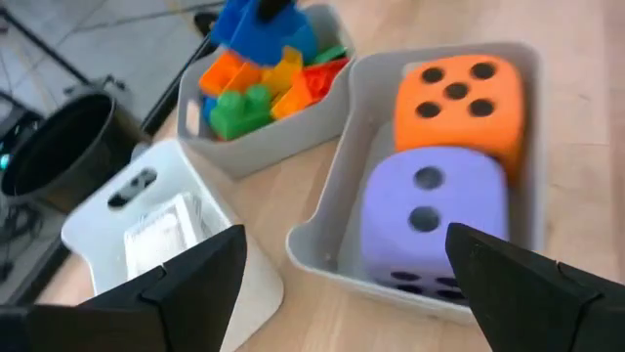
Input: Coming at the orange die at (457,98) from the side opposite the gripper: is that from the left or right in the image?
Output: Right.
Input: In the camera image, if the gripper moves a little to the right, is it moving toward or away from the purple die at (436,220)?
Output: Toward.
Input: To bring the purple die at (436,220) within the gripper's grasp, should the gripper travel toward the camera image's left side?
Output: No.
